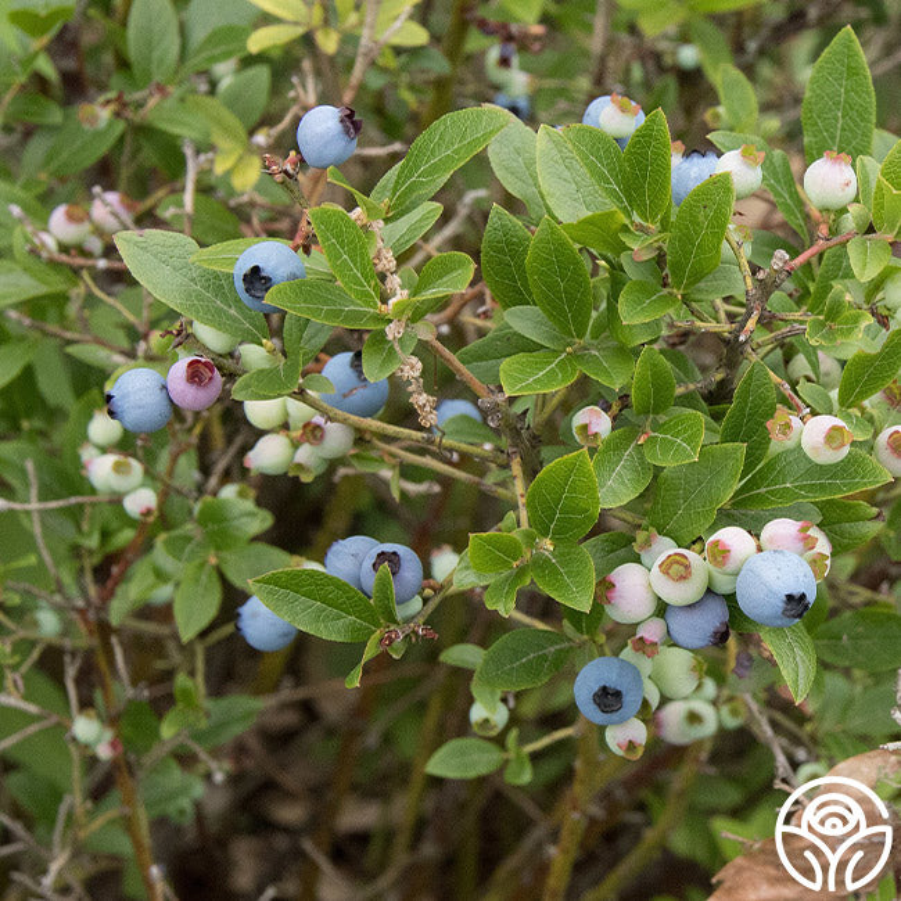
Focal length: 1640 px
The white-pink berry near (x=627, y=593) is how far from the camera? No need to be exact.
268 millimetres
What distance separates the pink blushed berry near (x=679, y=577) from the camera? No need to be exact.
260 millimetres
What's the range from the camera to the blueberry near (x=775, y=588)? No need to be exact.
249 millimetres
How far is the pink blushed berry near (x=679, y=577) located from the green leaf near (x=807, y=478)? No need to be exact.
27 millimetres
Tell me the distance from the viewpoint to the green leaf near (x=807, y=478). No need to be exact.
265 millimetres
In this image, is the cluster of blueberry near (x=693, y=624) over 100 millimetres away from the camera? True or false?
true
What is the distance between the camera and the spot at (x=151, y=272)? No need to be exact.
268 millimetres
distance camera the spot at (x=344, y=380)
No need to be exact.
296 millimetres
